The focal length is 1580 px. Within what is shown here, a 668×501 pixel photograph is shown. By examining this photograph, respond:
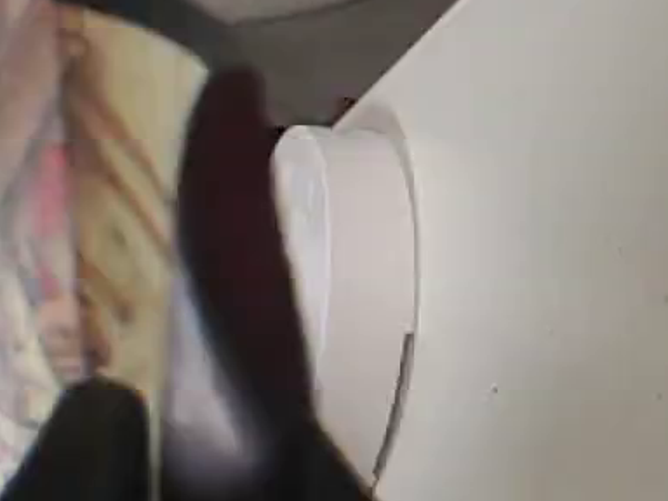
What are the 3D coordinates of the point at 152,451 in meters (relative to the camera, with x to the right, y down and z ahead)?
(-0.012, 0.013, 0.105)

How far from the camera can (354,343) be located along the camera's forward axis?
21.72 inches

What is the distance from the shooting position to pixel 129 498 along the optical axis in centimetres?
10.0

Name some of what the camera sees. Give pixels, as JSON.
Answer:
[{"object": "fan", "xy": [44, 176]}]

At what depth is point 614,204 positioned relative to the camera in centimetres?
41.5

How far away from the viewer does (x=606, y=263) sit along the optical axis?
41.8 cm

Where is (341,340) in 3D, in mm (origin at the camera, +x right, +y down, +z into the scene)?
(2, 31, 551)

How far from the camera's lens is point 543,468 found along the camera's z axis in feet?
1.436

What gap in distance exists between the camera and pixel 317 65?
284.2 cm

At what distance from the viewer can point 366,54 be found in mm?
2783

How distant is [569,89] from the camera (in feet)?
1.483

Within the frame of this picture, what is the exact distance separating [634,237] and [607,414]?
0.147 ft
